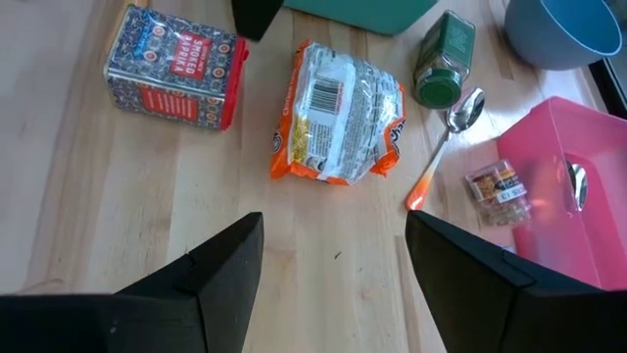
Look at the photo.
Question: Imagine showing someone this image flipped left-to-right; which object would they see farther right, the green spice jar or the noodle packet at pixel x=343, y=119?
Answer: The noodle packet

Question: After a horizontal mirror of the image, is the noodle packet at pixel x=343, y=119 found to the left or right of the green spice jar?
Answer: Right

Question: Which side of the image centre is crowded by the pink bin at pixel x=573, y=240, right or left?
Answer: Right

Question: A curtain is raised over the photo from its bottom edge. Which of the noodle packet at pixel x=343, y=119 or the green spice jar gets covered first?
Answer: The noodle packet

